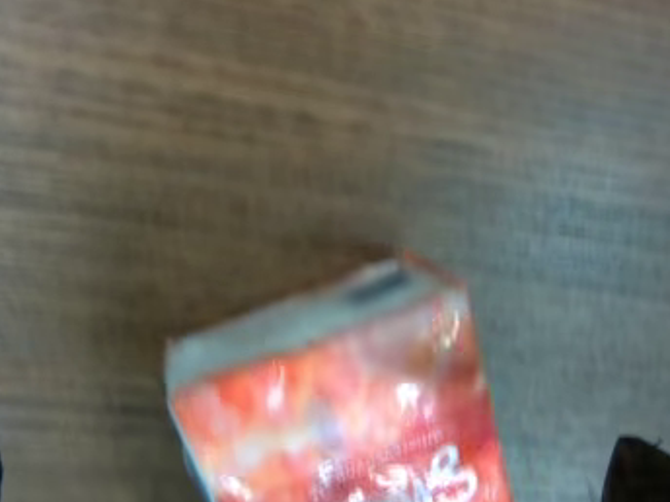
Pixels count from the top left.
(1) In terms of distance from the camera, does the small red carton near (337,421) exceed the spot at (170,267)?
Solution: no
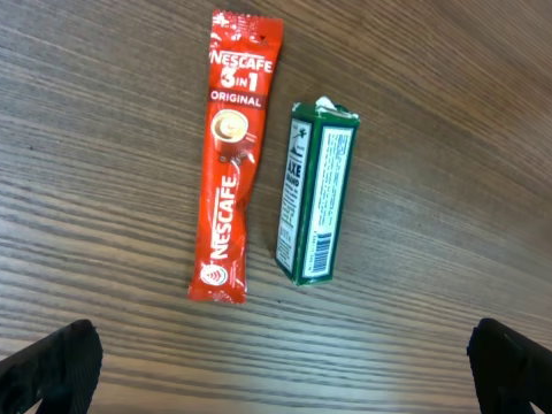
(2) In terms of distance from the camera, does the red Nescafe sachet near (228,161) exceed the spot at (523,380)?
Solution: yes
